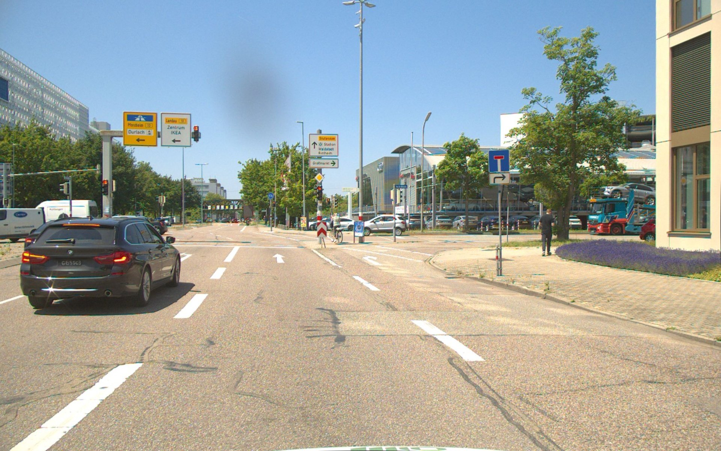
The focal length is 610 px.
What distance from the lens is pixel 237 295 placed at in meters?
12.1

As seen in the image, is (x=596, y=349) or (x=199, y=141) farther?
(x=199, y=141)

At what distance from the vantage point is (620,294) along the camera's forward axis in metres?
12.8

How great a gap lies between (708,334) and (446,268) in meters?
12.2

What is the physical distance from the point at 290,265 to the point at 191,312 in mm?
10029

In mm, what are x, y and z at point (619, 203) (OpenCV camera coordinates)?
(20589, -1449, 49267)

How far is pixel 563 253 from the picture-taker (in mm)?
22454

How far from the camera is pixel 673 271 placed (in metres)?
16.2

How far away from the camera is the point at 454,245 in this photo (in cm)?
3334

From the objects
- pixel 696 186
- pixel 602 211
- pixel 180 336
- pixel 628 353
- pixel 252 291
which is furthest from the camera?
pixel 602 211

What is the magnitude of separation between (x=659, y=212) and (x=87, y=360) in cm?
2186

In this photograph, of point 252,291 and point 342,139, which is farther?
point 342,139

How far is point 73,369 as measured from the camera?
6.21 metres

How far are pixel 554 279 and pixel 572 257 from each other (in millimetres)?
6720

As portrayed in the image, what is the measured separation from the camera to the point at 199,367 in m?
6.31

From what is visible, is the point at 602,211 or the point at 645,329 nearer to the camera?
the point at 645,329

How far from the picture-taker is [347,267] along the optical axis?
19734mm

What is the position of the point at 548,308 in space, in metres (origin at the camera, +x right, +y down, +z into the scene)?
(3.39, 1.54, 11.30)

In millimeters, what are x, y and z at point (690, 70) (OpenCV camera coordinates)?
(11544, -5124, 21600)

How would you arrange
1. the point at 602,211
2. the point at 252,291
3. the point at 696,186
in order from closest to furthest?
the point at 252,291, the point at 696,186, the point at 602,211

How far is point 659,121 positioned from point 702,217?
12.6 feet

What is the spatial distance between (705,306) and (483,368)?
670 centimetres

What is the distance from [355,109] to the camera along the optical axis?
3504cm
